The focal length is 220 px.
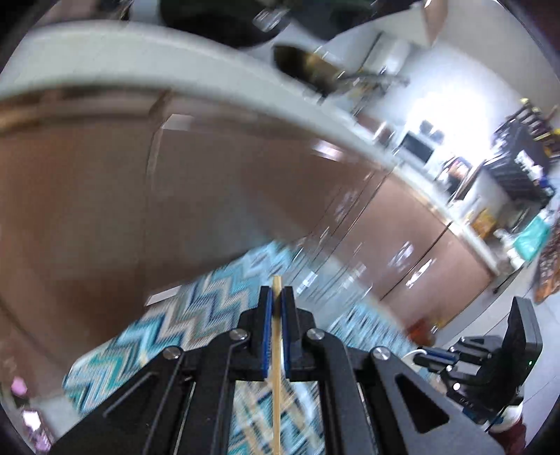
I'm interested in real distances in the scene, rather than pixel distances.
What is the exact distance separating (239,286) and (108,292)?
23.6 centimetres

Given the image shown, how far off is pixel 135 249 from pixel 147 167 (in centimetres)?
11.7

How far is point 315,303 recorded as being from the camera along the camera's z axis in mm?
324

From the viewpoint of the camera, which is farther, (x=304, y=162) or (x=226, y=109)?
(x=304, y=162)

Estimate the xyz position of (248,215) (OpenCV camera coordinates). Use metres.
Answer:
(-0.051, -0.036, 0.378)

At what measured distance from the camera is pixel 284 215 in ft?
1.598

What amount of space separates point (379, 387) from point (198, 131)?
0.243m

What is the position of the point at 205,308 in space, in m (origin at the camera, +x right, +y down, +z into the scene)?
(-0.116, 0.119, 0.322)

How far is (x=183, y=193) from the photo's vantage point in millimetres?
240

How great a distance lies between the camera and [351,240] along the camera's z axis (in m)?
1.259

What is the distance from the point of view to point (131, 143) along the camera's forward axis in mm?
149

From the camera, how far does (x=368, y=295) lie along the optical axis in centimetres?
124.6

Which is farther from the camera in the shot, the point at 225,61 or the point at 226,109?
the point at 226,109

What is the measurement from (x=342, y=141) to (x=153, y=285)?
46.7 centimetres

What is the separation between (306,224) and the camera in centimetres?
63.7

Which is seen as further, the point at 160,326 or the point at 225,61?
the point at 160,326

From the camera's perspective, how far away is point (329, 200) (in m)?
0.630

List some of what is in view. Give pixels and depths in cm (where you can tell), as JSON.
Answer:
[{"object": "pale countertop", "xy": [158, 53]}, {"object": "thin wooden chopstick", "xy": [277, 368], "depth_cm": 11.5}, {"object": "dark pan", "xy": [308, 67], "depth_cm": 49.6}, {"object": "blue zigzag mat", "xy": [196, 308], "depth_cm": 31.2}]
